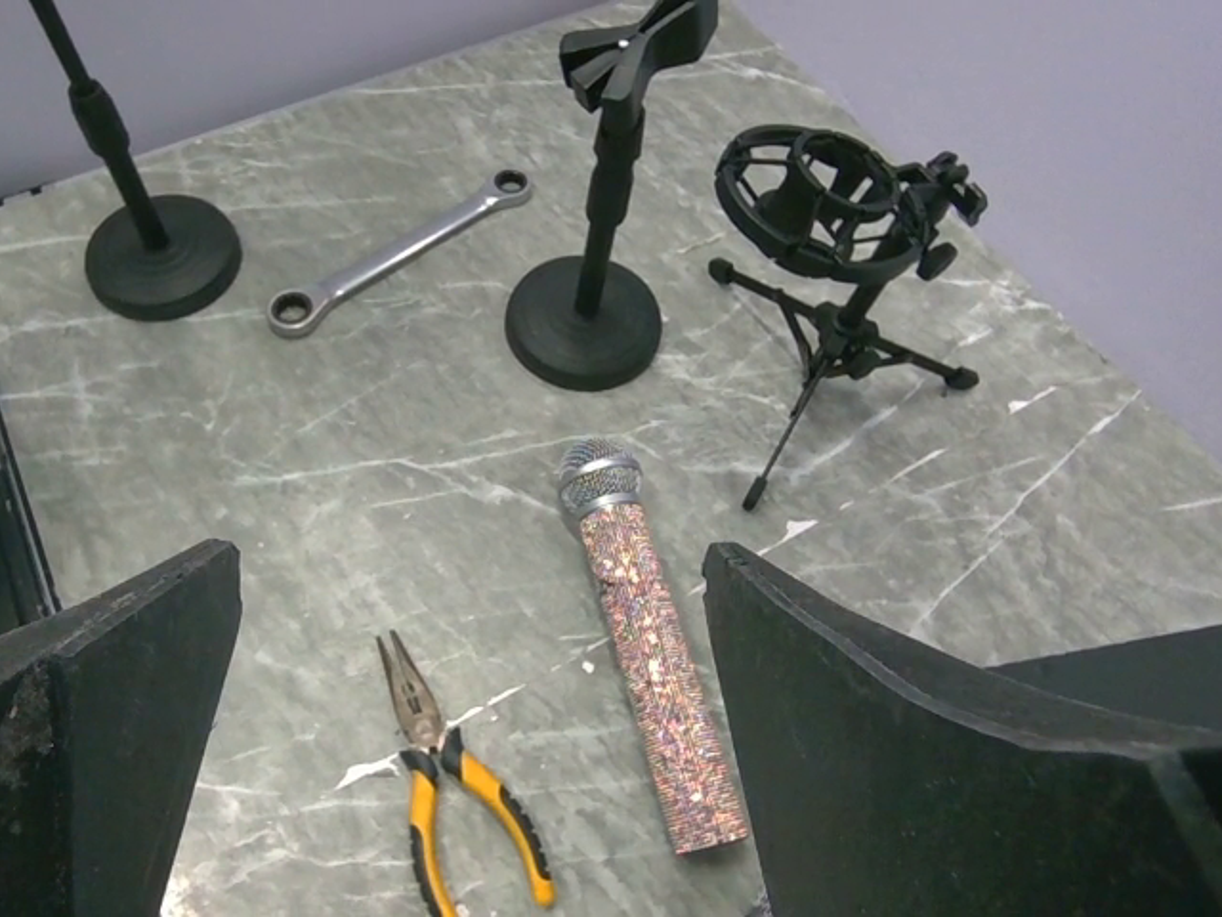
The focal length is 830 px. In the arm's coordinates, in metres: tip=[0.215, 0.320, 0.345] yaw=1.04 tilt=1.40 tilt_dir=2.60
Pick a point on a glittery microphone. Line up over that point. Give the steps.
Glittery microphone: at (650, 650)
Where the gripper would land: (476, 806)
Error right in the picture ≈ 0.092 m
Error up in the picture ≈ 0.073 m
Picture right, in the arm's axes = (cos(yaw), sin(yaw)) = (cos(1.04), sin(1.04)) = (0.506, 0.862)
Picture up, in the arm's axes = (-sin(yaw), cos(yaw)) = (-0.862, 0.506)
Move = error right · picture right + error up · picture up = 0.092 · (0.506, 0.862) + 0.073 · (-0.862, 0.506) = (-0.016, 0.116) m
New position = tip + move = (0.215, 0.320) + (-0.016, 0.116) = (0.199, 0.436) m
Distance to move = √((-0.016)² + 0.116²) = 0.117 m
Lined up to begin with (within 0.02 m)? 0.117 ≥ 0.02, so no
